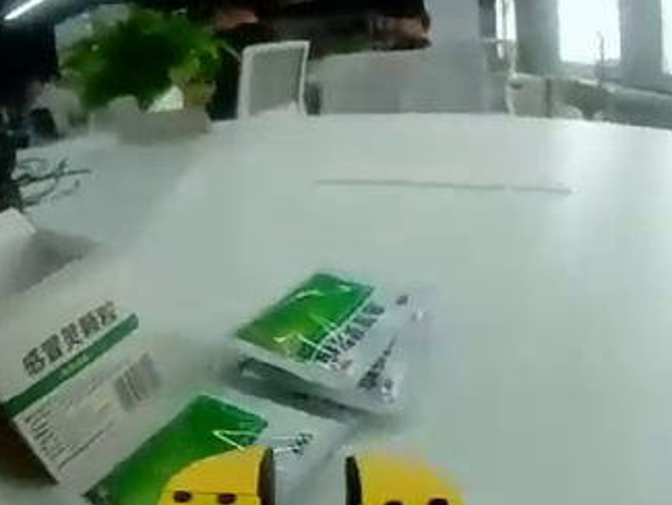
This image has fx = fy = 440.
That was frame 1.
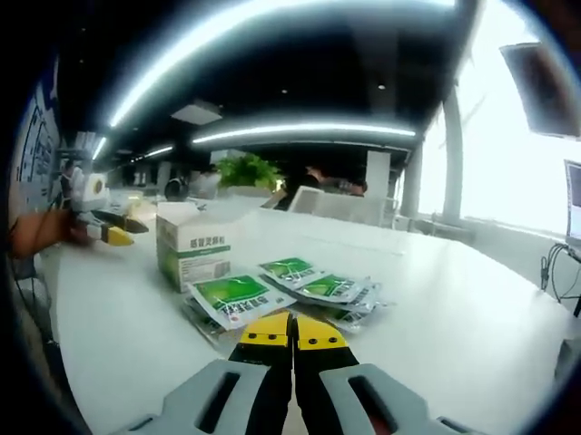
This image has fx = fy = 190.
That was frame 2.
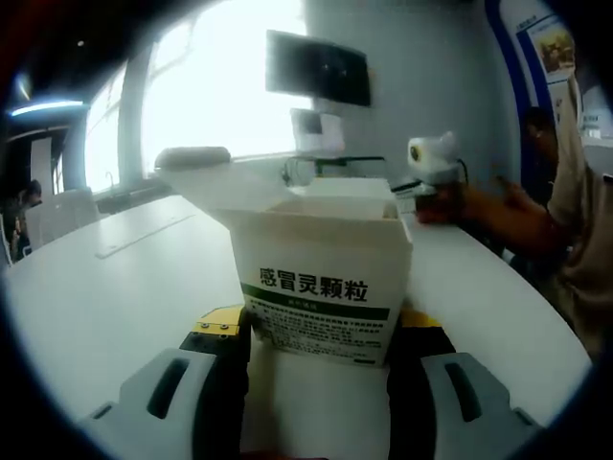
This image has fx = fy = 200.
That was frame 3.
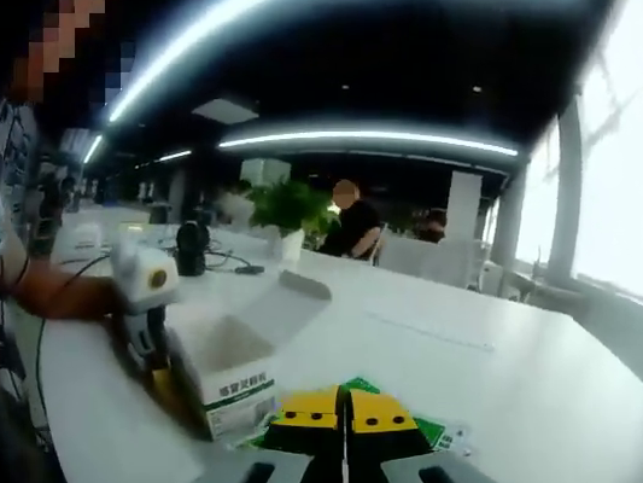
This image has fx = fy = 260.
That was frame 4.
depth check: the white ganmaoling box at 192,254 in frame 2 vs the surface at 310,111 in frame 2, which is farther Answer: The surface at 310,111 in frame 2
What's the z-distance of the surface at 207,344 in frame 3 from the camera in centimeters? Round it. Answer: 7 cm
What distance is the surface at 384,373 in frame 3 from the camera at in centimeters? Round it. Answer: 8 cm
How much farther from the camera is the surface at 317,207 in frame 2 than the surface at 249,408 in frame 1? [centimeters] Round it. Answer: 111 cm
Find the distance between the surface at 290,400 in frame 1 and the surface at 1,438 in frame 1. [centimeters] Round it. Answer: 15 cm
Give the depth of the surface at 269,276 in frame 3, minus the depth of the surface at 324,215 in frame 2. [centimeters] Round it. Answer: -117 cm
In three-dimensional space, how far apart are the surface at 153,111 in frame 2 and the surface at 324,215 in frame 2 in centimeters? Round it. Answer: 418 cm
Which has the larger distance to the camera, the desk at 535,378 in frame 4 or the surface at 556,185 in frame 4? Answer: The surface at 556,185 in frame 4
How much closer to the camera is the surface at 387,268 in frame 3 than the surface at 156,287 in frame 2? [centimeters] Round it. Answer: 10 cm
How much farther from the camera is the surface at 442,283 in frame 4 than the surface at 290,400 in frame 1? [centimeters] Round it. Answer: 90 cm
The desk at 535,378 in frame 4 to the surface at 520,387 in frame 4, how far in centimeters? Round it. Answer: 5 cm
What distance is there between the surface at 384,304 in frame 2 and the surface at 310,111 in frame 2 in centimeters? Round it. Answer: 377 cm
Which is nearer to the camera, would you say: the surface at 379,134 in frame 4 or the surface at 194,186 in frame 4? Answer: The surface at 379,134 in frame 4
